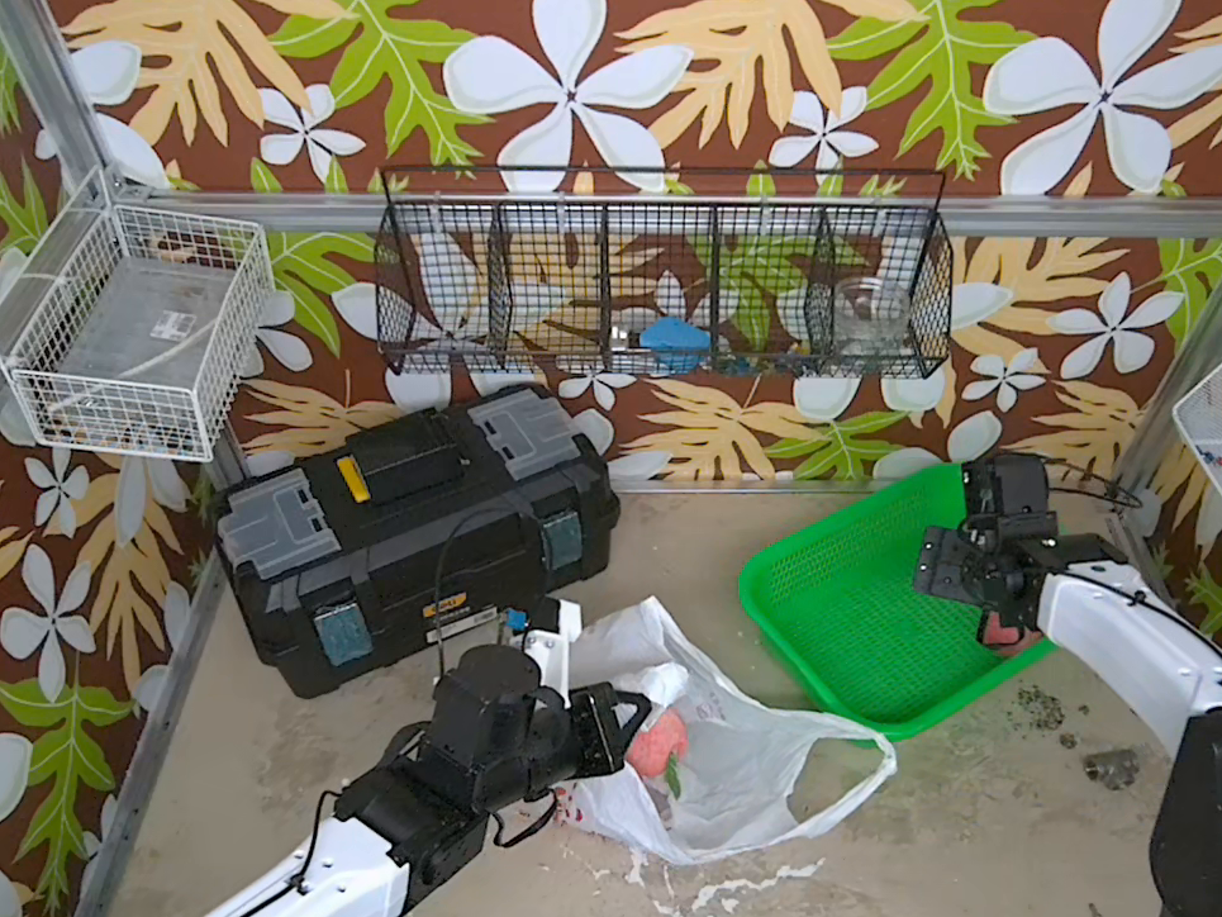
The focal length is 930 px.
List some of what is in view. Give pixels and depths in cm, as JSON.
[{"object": "blue object in rear basket", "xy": [676, 343], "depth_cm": 96.1}, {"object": "black wire basket", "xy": [562, 271], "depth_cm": 99.5}, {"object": "black tool case", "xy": [343, 566], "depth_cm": 92.0}]
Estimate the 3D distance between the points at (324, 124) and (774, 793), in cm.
77.3
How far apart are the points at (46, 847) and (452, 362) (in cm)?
66.4
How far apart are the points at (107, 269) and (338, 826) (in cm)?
66.5
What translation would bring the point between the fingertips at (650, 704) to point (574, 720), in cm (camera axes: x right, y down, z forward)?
-5.9, 0.0, -8.5
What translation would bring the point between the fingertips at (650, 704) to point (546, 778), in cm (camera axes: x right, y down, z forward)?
-7.8, 3.9, -10.9
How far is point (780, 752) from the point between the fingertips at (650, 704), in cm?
17.1
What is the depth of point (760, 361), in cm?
96.3
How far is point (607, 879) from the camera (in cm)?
90.2
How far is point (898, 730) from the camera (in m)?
0.899
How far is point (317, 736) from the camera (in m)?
1.001
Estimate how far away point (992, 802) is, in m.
0.957
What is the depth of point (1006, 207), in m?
0.968
